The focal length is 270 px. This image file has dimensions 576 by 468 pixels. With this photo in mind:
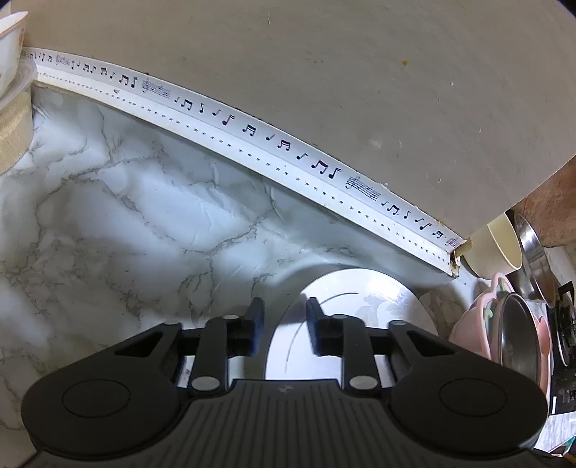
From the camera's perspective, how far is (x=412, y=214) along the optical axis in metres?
0.17

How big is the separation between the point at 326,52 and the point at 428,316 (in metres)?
0.21

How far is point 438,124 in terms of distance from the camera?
0.385ft

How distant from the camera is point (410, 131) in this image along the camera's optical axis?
12.8 cm

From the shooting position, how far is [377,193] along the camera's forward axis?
6.67 inches

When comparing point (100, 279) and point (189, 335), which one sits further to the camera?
point (100, 279)

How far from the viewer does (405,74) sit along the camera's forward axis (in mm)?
103

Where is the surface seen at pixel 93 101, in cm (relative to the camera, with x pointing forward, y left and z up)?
(14.3, 14.3, 10.3)

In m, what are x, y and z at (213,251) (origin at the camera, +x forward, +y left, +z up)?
(0.184, 0.050, -0.008)

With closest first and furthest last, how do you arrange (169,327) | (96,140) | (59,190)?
1. (169,327)
2. (59,190)
3. (96,140)

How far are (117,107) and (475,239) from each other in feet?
1.23

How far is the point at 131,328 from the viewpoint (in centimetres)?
13.9

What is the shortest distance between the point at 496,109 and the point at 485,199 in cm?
6.5

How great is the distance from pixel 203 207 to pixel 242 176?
0.145ft

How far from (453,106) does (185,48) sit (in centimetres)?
15.1

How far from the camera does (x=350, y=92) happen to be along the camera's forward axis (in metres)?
0.12

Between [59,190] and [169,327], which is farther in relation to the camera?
[59,190]

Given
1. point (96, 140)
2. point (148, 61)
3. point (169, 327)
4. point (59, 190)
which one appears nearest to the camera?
point (169, 327)

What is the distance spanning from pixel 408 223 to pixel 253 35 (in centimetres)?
15.6

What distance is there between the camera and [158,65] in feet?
0.44

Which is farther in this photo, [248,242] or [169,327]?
[248,242]

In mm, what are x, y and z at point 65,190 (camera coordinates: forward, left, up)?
(157, 172, 39)

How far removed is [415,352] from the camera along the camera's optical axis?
2.82 inches
